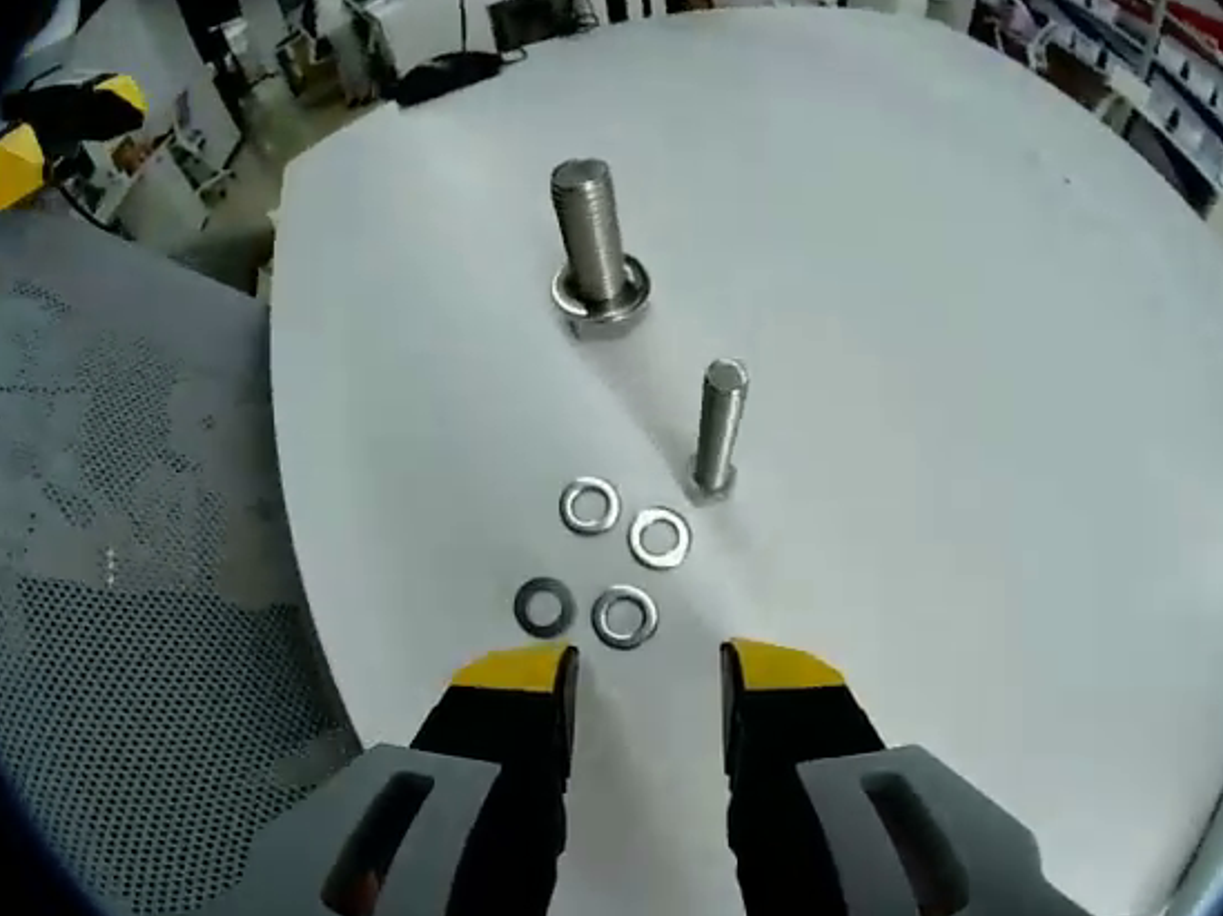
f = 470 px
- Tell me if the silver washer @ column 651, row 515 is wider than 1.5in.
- No
